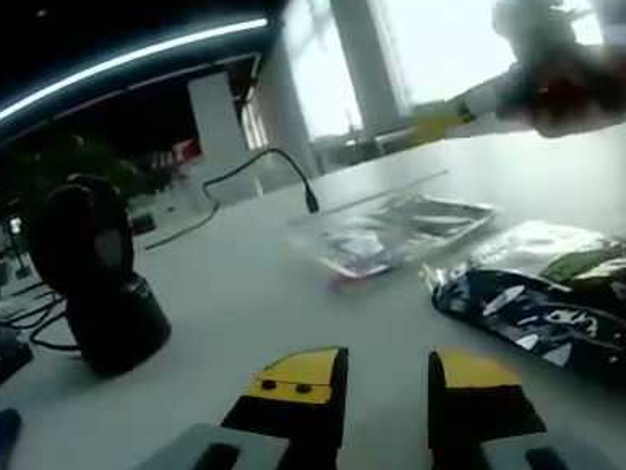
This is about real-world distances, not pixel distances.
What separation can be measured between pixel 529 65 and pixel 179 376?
347mm

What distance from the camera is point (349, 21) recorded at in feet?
7.737

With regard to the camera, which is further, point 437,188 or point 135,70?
point 135,70

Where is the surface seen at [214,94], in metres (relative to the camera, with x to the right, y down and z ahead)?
(-1.660, -2.186, 5.038)

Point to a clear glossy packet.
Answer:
(393, 232)

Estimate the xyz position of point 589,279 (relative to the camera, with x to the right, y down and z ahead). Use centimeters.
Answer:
(13.1, 2.6, 12.5)

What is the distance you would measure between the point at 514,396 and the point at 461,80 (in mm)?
1881

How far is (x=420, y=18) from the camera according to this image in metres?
1.651

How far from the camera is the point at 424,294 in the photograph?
204mm

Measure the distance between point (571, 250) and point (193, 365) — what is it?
0.803 feet

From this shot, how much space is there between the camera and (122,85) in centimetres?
385.4

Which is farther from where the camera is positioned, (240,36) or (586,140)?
(240,36)

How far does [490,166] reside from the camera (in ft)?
1.642

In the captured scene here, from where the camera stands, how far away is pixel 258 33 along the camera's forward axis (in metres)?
4.137

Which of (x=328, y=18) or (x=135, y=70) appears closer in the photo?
(x=328, y=18)

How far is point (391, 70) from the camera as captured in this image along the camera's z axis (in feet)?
6.940

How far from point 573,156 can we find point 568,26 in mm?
276

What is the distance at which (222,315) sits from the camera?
0.899 feet
